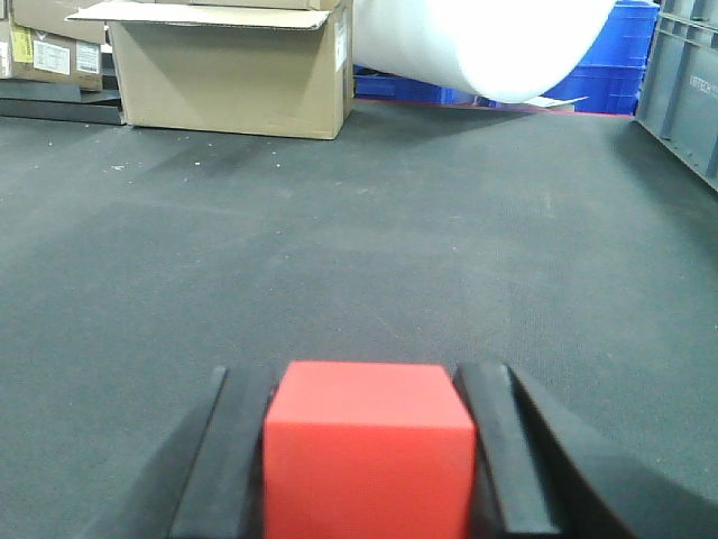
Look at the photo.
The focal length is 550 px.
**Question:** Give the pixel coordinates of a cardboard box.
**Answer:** (230, 79)

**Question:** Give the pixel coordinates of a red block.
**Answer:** (369, 465)

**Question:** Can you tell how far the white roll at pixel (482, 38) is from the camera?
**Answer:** 104.4 cm or so.

